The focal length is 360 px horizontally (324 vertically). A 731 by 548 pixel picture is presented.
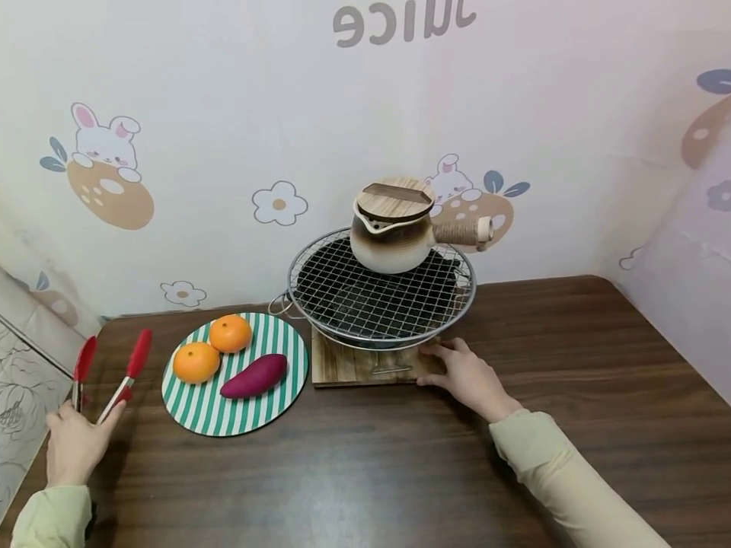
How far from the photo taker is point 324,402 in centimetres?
55.0

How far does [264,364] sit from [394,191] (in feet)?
1.14

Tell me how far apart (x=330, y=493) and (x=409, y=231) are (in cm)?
39.1

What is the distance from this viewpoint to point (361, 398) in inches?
21.99

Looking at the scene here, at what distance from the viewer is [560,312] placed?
67.5cm

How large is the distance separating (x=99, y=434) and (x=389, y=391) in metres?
0.42

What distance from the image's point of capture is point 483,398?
0.46 metres

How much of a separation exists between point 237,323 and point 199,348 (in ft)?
0.26

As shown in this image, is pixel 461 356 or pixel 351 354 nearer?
pixel 461 356

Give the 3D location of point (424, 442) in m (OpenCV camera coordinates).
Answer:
(0.079, 0.257, 0.506)

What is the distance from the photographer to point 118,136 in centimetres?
40.3

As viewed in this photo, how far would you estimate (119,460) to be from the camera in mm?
473

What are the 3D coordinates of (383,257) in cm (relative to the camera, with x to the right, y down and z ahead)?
(2.2, -2.4, 48.5)

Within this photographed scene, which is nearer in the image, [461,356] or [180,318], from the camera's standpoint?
[461,356]

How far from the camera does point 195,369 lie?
0.55m

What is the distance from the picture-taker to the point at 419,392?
0.57m

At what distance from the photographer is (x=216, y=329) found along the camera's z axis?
0.59 meters

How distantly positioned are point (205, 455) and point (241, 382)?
0.393 feet

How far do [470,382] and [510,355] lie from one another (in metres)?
0.17

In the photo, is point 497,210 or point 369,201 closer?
point 369,201

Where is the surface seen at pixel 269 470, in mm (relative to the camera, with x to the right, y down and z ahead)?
(-132, 302, 475)
